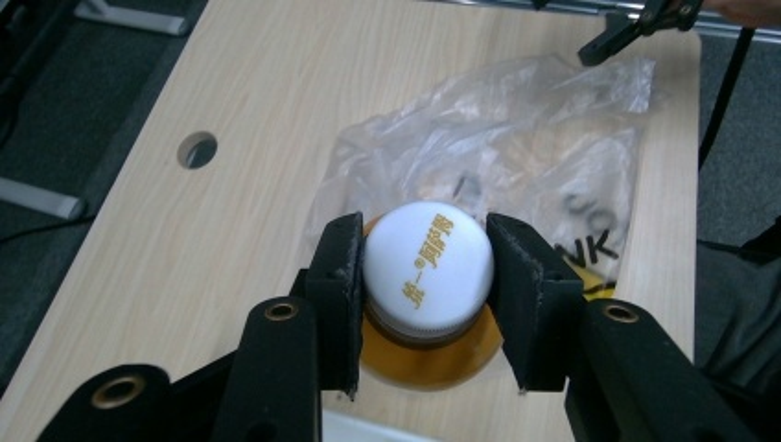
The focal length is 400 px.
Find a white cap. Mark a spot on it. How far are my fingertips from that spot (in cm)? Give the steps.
Where the fingertips would meet: at (424, 247), depth ≈ 11.4 cm
White cap: at (426, 258), depth ≈ 8.8 cm
Forward = object depth - fingertip depth = 8.8 - 11.4 = -2.6 cm
Right of the fingertips ≈ -0.2 cm
Down from the fingertips ≈ 0.1 cm
Distance = √(forward² + right² + down²) = √((-2.6)² + (-0.2)² + 0.1²) = 2.6 cm
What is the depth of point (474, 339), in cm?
9.9
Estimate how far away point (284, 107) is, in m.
0.464
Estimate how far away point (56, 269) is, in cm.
124.3
